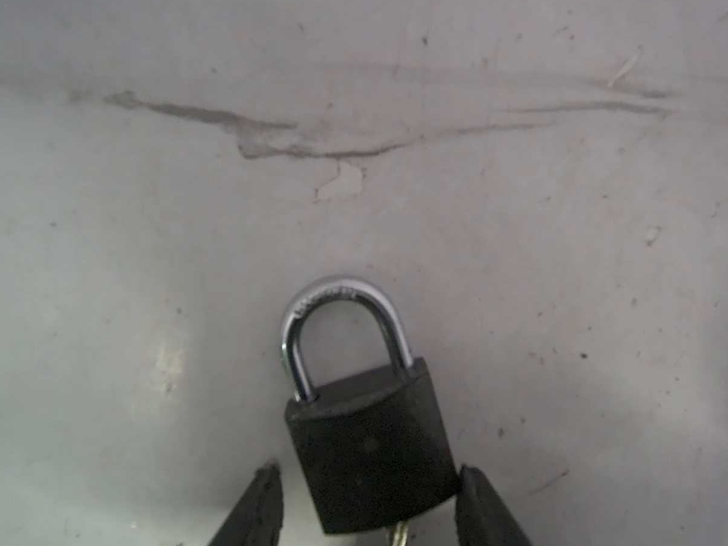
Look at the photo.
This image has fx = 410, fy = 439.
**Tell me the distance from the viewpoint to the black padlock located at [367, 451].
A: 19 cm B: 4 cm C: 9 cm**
C

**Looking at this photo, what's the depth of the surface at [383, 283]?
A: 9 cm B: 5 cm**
A

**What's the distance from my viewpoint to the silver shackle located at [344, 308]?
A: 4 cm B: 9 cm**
B

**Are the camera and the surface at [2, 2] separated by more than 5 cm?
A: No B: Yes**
B

